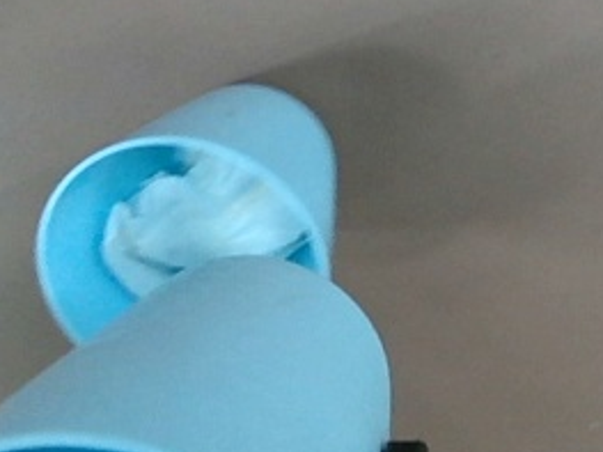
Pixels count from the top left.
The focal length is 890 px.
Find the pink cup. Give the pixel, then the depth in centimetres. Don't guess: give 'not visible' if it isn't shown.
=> not visible
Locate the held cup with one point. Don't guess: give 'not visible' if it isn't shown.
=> (159, 434)
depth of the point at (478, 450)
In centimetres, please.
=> 35.5 cm.
